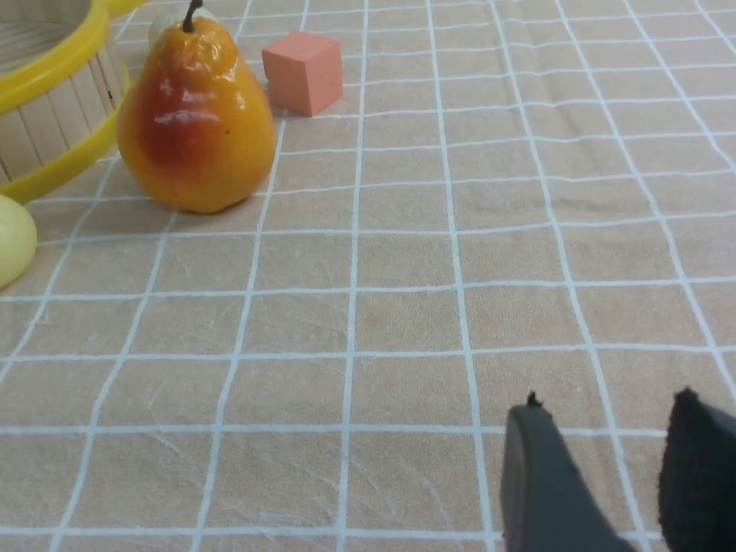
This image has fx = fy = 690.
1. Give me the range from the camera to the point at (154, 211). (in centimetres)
37.1
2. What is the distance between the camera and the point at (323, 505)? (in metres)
0.237
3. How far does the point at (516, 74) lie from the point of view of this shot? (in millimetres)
459
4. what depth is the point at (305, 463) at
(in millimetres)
250
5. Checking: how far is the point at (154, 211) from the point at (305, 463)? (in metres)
0.184
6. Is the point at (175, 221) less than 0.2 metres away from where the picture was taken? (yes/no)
no
